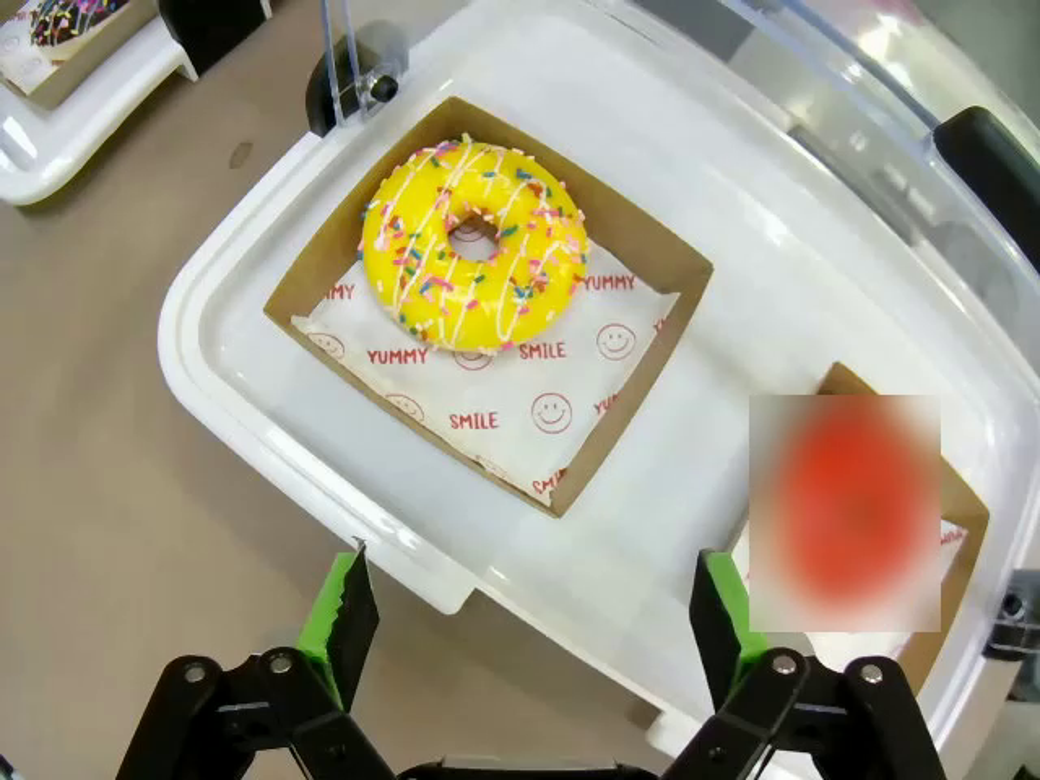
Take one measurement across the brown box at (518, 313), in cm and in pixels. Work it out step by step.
Physical size ≈ 14.9 cm
Edges: (346, 196), (642, 397)
Apparent size = sqrt((642 - 346)^2 + (397 - 196)^2) = 358 px
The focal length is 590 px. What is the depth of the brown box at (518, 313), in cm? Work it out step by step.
Depth = focal length * physical size / apparent size = 590 * 14.9 / 358 = 24.6 cm
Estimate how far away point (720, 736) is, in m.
0.073
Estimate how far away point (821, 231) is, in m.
0.290
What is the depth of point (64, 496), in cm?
22.1
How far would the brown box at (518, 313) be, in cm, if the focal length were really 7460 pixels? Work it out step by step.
Depth = focal length * physical size / apparent size = 7460 * 14.9 / 358 = 310.5 cm
